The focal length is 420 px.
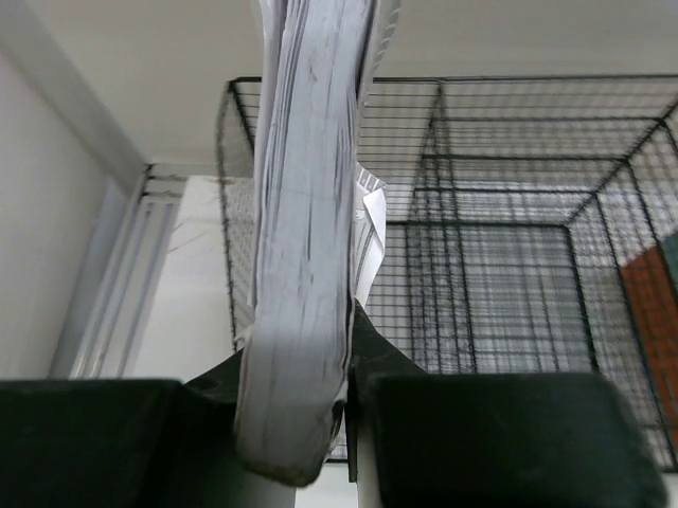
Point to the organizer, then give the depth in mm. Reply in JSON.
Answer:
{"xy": [509, 264], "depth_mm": 542}

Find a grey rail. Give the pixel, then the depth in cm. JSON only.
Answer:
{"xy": [117, 297], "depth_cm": 56.4}

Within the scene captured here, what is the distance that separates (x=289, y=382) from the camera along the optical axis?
63 mm

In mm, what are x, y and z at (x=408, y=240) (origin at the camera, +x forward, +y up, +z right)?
(563, 26, 90)

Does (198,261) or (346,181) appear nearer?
(346,181)

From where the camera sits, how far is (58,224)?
57.5 centimetres

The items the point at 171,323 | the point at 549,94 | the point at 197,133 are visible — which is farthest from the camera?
the point at 197,133

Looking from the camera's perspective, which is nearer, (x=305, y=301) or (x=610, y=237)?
(x=305, y=301)

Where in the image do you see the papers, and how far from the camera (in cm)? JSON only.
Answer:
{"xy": [313, 212], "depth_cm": 7.0}

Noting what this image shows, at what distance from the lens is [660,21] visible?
0.377 m

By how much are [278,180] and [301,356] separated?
0.029m

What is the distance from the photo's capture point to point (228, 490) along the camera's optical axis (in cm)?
5.4

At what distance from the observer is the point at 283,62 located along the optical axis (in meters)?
0.073

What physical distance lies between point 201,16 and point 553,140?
1.386ft

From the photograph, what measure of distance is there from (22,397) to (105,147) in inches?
29.72

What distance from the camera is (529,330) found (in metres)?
0.505

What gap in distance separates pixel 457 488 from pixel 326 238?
47 mm

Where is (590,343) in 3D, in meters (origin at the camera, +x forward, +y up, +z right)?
(0.496, -0.101, 0.300)

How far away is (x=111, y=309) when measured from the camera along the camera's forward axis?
1.827 ft

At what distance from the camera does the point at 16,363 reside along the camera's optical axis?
50.9cm
